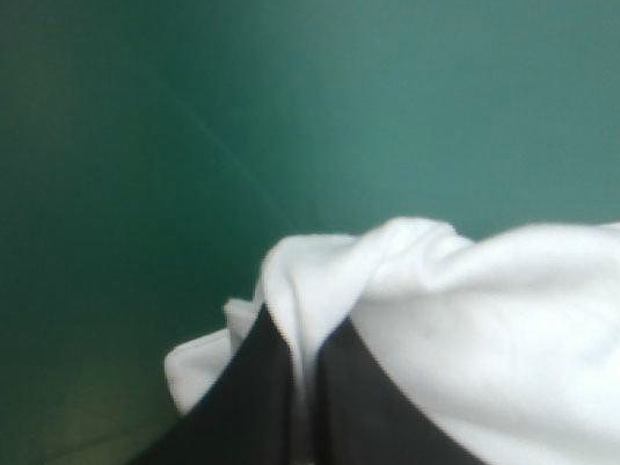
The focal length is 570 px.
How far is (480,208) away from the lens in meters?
0.174

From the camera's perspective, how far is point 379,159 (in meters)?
0.177

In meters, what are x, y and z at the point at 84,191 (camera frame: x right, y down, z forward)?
(-0.071, -0.013, 0.181)

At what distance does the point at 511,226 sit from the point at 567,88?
0.047m

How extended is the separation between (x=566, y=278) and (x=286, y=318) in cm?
8.2

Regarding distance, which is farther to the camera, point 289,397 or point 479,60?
point 479,60

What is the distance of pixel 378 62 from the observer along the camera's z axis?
0.180 metres

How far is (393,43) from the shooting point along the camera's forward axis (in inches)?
7.12

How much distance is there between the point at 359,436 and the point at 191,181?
4.83 inches

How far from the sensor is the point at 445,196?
6.89 inches

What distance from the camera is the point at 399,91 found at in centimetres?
17.9

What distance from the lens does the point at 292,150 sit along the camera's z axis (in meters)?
0.180

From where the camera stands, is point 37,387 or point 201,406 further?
point 37,387

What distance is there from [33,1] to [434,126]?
5.51 inches

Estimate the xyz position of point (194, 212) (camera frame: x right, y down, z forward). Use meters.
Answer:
(-0.036, -0.006, 0.179)

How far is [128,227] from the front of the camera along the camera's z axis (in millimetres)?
179

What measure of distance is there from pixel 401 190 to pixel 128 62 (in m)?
0.099

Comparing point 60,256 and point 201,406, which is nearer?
point 201,406

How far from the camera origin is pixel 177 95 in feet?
0.599

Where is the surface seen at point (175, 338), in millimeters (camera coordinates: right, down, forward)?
(-41, 32, 176)

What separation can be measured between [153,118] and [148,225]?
0.035m
